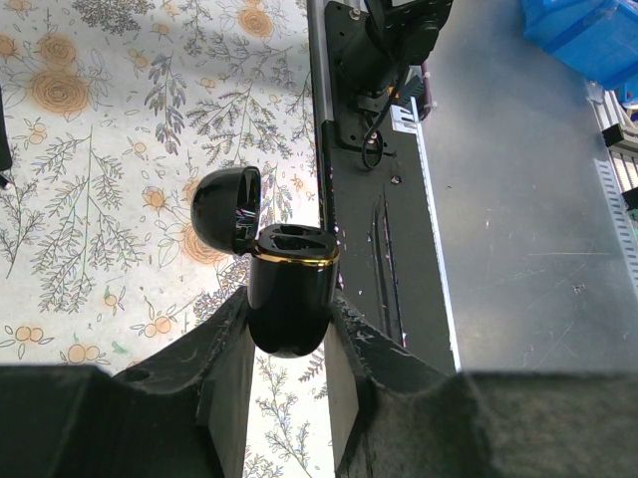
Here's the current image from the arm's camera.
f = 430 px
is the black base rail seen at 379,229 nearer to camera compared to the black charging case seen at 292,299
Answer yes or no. No
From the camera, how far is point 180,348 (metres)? Approximately 0.089 meters
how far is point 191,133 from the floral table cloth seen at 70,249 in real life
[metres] Approximately 0.146 meters
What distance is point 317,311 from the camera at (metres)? Approximately 0.110 meters
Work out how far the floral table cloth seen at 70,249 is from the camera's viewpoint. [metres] Approximately 0.306 meters
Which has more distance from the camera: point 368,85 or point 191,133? Point 368,85
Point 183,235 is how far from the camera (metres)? Approximately 0.348 meters
